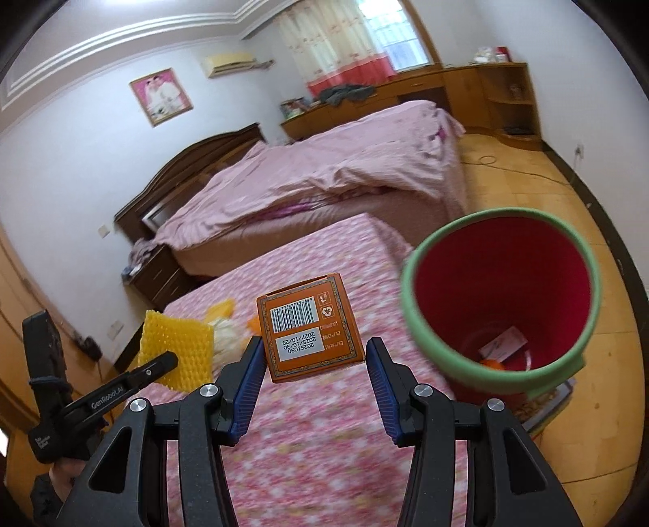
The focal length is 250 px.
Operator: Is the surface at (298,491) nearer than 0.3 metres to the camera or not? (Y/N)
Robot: Y.
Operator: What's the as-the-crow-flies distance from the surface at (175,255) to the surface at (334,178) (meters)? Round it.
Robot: 1.42
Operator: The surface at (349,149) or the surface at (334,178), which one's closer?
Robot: surface at (334,178)
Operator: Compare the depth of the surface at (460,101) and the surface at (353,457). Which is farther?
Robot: surface at (460,101)
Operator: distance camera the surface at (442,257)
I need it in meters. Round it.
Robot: 0.31
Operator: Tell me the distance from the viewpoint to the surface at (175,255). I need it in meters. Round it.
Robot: 1.67
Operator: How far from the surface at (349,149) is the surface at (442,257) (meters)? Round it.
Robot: 1.03
